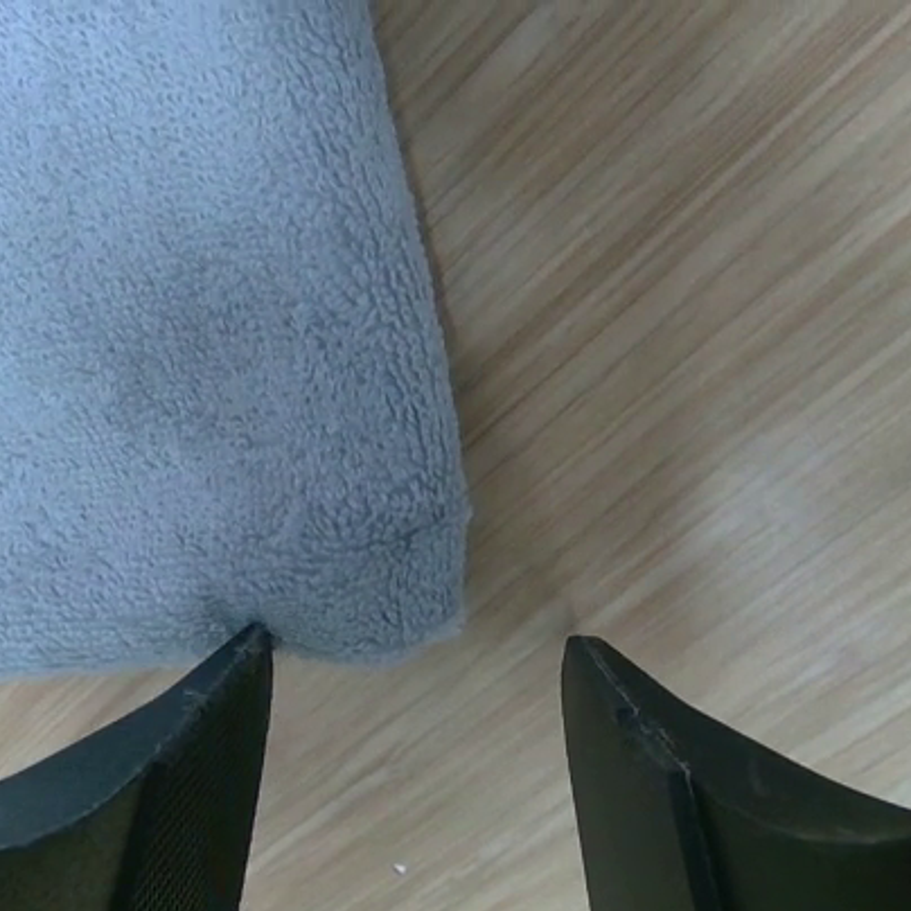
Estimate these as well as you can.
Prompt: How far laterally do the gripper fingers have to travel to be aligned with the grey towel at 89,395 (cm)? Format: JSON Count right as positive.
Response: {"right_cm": -5.6}

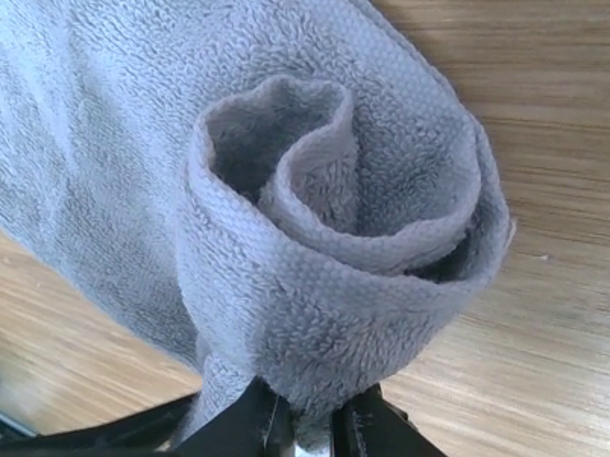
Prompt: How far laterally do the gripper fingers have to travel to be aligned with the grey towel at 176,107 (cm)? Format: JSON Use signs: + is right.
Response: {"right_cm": -3.2}

